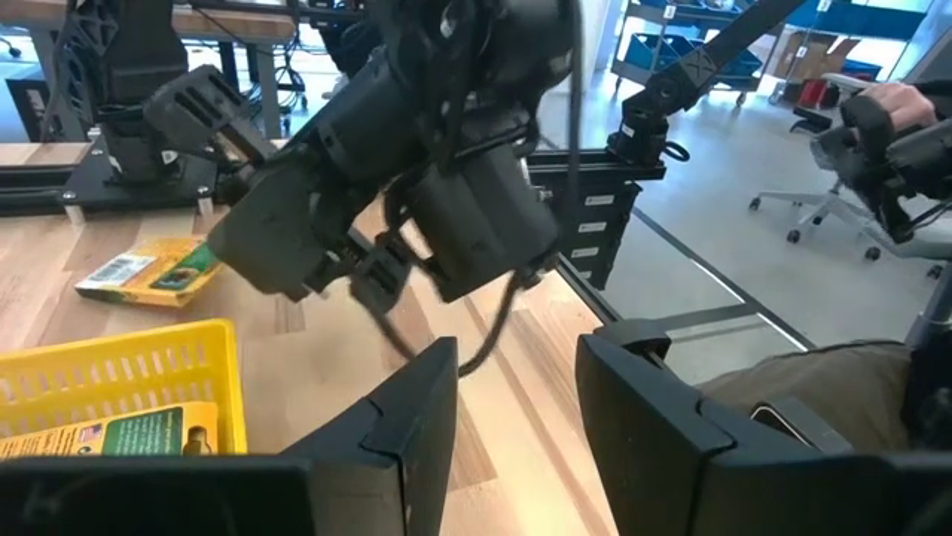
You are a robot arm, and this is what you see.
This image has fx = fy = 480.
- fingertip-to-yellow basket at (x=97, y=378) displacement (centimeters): 21 left; 8 down; 12 forward
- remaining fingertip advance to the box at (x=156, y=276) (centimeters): 25
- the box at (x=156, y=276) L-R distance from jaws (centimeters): 26 left
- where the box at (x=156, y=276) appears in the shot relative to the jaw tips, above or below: above
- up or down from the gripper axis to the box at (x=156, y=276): down
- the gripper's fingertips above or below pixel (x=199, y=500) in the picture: above
